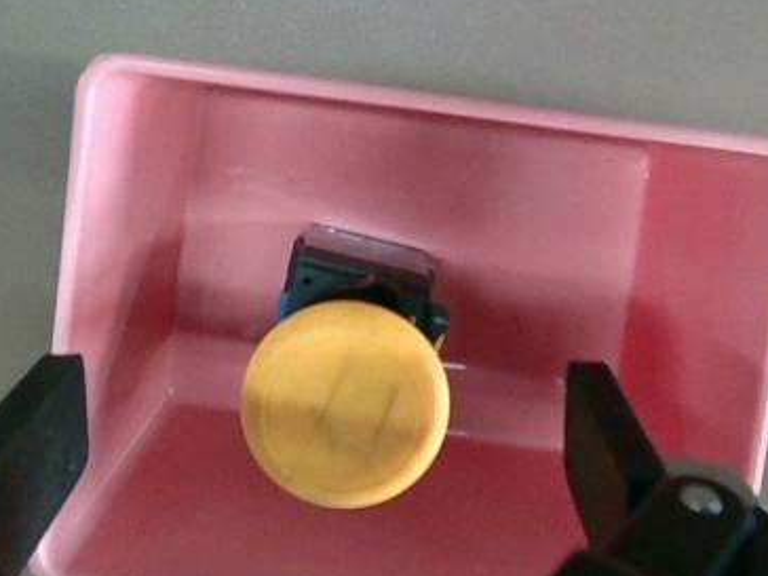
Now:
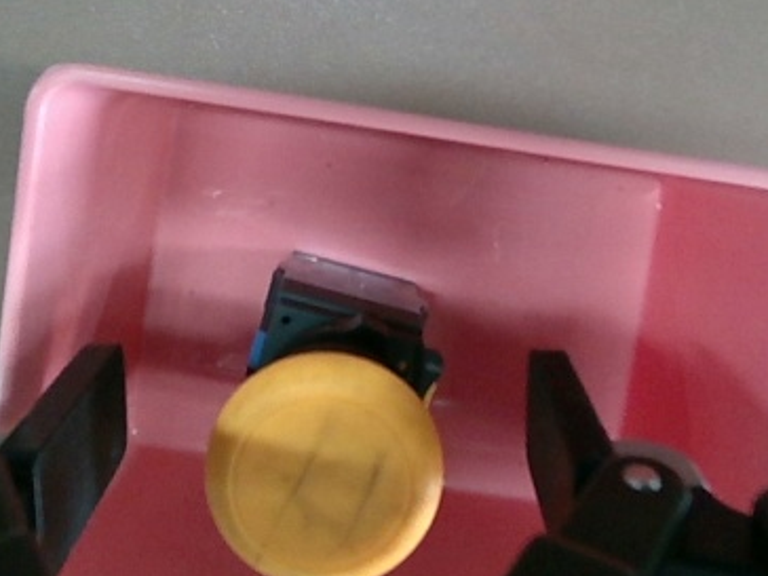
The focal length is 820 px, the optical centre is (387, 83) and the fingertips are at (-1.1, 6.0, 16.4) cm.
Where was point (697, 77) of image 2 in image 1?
[680, 54]
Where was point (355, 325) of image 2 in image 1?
[369, 283]
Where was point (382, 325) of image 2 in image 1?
[394, 284]
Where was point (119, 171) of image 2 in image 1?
[154, 154]
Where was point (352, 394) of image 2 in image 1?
[368, 335]
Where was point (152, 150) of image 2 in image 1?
[182, 135]
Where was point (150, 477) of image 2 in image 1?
[187, 431]
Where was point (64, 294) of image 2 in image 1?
[111, 264]
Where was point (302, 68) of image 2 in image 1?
[316, 56]
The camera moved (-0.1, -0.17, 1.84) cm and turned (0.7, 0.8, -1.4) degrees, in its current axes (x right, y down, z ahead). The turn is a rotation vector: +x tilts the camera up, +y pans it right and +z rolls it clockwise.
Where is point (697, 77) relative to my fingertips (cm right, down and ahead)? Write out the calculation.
In image 1: (680, 54)
Lens distortion: small
Without the rotation = (680, 54) rotated by (-0.7, -0.8, 1.4) degrees = (668, 71)
Shift in x = 668 - 697 = -29 px
Pixels from centre = 668 - 387 = 281 px
Depth = (focal length * move right - pixels from centre * move ahead) / shift = (820 * (-0.1) - 281 * 1.84) / (-29) = (-82 - 517.04) / (-29) = -599.04 / (-29) = 20.7 cm
Right of the camera = (x - centre x) * depth / focal length = (697 - 387) * 20.7 / 820 = 7.8 cm
Down from the camera = (y - centre y) * depth / focal length = (77 - 83) * 20.7 / 820 = -0.2 cm
From the fingertips = (right, down, depth) - fingertips = (7.8, -0.2, 20.7) - (-1.1, 6.0, 16.4) = (8.9, -6.2, 4.3) cm
Is that point where the fingertips would close? no
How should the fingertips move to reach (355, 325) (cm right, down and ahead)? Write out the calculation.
In image 1: (369, 283)
Lens distortion: small
Without the rotation = (369, 283) rotated by (-0.7, -0.8, 1.4) degrees = (352, 293)
Shift in y = 293 - 325 = -32 px
Pixels from centre = 293 - 83 = 210 px
Depth = (focal length * move down - pixels from centre * move ahead) / shift = (820 * (-0.17) - 210 * 1.84) / (-32) = (-139.4 - 386.4) / (-32) = -525.8 / (-32) = 16.4 cm
Right of the camera = (x - centre x) * depth / focal length = (355 - 387) * 16.4 / 820 = -0.6 cm
Down from the camera = (y - centre y) * depth / focal length = (325 - 83) * 16.4 / 820 = 4.8 cm
From the fingertips = (right, down, depth) - fingertips = (-0.6, 4.8, 16.4) - (-1.1, 6.0, 16.4) = (0.5, -1.2, 0.0) cm
Is that point where the fingertips would close? maybe
